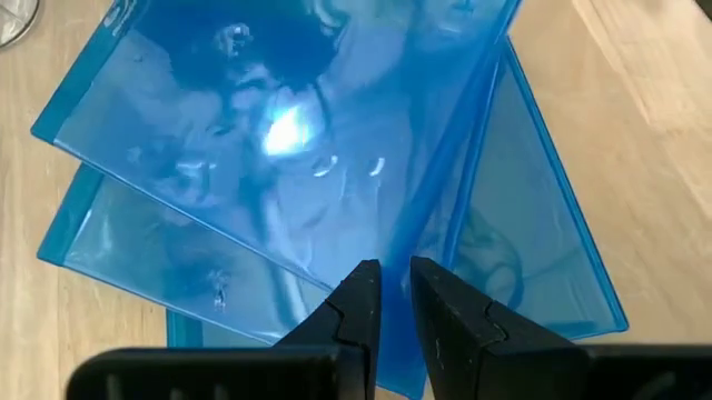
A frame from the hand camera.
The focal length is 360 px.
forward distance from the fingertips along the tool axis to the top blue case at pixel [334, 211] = 4 cm
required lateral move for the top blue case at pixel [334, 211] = Left
